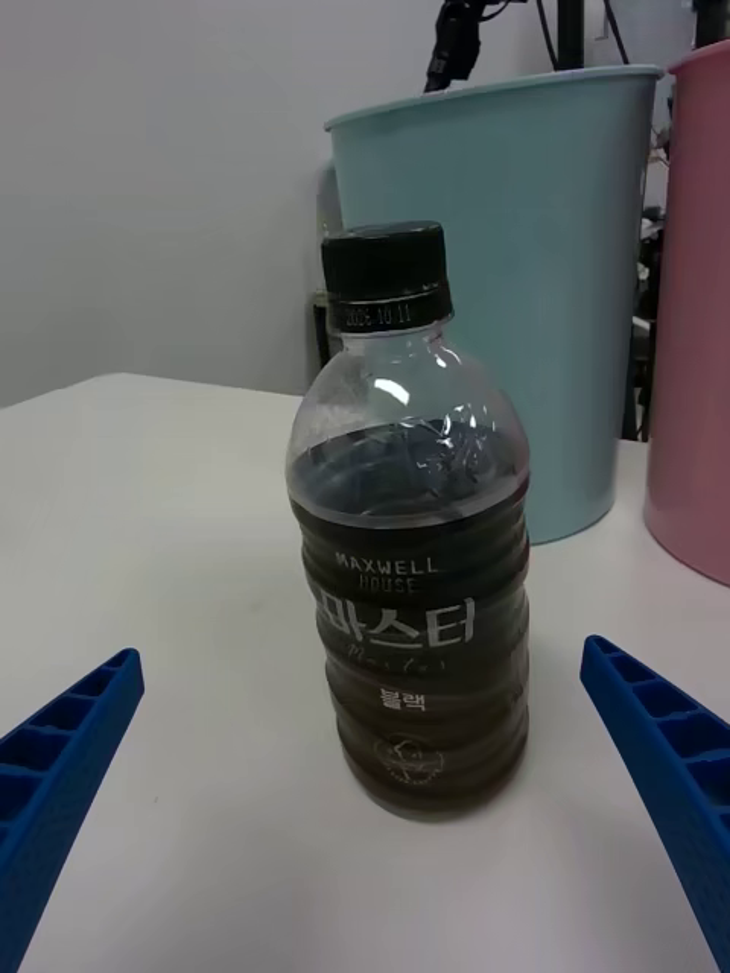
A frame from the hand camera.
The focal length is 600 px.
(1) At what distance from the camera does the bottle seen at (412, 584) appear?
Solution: 15 centimeters or so.
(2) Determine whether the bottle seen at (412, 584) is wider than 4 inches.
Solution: no
